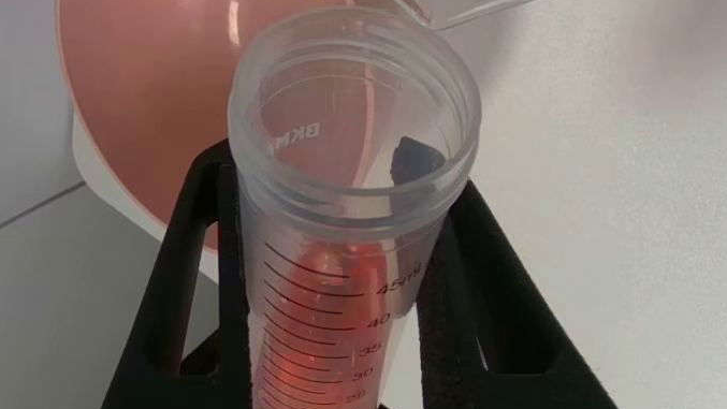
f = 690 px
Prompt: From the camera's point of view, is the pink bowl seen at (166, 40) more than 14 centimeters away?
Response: Yes.

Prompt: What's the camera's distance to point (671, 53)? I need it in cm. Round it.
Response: 25 centimeters.

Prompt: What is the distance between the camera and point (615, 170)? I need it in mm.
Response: 276 millimeters.

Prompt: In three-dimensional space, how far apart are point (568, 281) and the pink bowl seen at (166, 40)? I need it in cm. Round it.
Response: 20 centimeters.

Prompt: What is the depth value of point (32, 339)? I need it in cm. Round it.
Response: 51 centimeters.

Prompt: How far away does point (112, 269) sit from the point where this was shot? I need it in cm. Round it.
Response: 57 centimeters.

